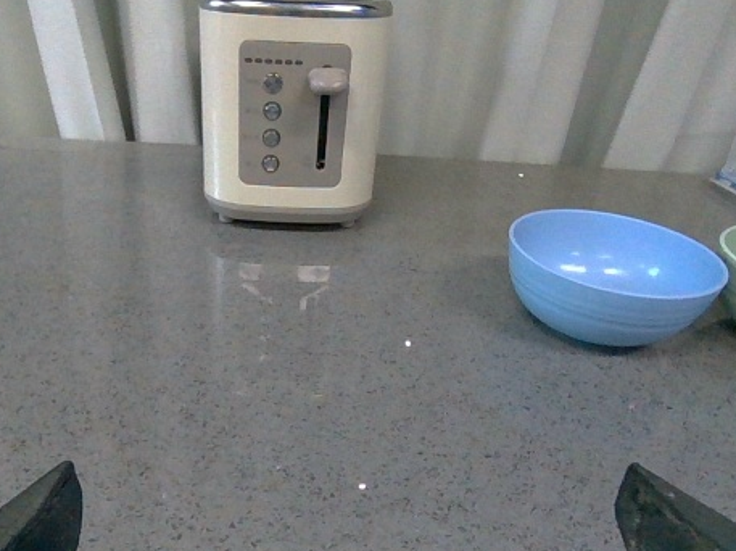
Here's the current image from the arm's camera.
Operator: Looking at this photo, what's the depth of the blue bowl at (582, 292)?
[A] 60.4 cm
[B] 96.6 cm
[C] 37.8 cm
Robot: [C] 37.8 cm
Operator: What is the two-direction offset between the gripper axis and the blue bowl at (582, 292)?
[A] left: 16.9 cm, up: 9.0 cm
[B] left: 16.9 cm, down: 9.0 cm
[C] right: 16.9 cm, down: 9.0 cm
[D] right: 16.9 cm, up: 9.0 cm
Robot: [C] right: 16.9 cm, down: 9.0 cm
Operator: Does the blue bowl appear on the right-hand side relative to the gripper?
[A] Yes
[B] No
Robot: [A] Yes
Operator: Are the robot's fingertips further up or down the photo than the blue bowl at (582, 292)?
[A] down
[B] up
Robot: [A] down
